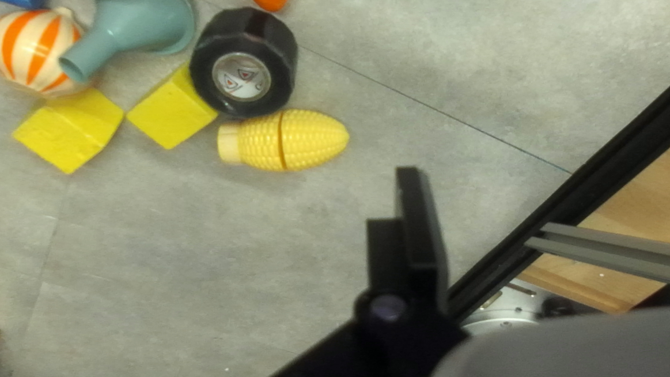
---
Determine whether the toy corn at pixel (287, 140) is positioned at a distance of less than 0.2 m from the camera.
no
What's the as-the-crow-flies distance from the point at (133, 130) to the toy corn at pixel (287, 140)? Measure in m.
0.111 m
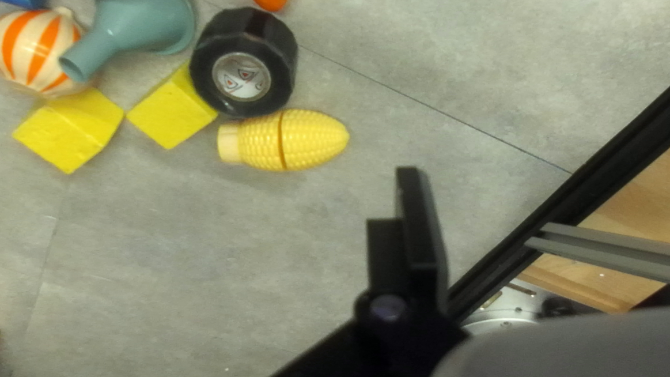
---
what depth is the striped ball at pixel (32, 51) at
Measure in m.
0.318 m
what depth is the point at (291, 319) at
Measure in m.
0.550 m
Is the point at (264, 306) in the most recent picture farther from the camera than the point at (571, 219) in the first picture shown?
yes
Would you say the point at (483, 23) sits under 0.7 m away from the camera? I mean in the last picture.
yes
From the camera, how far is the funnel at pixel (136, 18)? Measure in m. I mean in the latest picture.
0.326 m
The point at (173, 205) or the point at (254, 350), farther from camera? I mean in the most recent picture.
the point at (254, 350)
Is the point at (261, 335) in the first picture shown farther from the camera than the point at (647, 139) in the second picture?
yes
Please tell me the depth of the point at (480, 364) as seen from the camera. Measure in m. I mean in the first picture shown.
0.077 m
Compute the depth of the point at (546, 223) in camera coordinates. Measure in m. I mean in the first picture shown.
0.427 m
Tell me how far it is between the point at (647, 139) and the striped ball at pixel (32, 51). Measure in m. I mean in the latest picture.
0.344 m
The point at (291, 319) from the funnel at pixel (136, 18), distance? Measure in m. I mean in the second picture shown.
0.309 m
